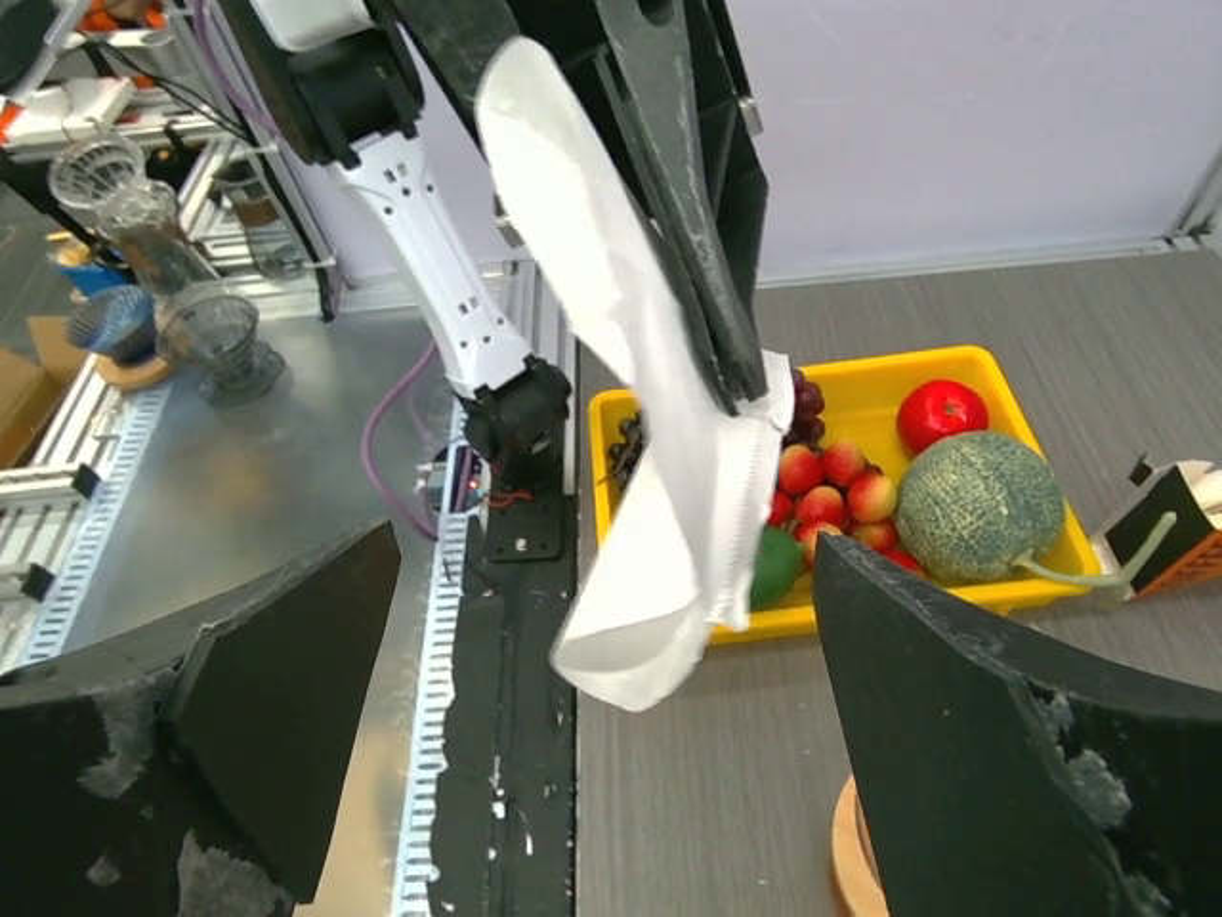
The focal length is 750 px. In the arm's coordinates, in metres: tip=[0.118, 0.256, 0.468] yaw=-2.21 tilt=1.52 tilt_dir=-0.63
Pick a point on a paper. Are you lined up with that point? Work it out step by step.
Paper: at (673, 568)
Going straight down, the gripper lands at: (600, 552)
Offset right in the image ≈ 0.014 m
Offset up in the image ≈ -0.007 m
Image right, in the arm's axes = (cos(yaw), sin(yaw)) = (cos(-2.21), sin(-2.21)) = (-0.597, -0.803)
Image up, in the arm's axes = (-sin(yaw), cos(yaw)) = (0.803, -0.597)
Move = offset right · image right + offset up · image up = 0.014 · (-0.597, -0.803) + (-0.007) · (0.803, -0.597) = (-0.014, -0.007) m
Goal = tip + move = (0.118, 0.256) + (-0.014, -0.007) = (0.104, 0.249) m
Length of the move = √((-0.014)² + (-0.007)²) = 0.016 m
Lined up (within 0.02 m)? 0.016 < 0.02, so yes
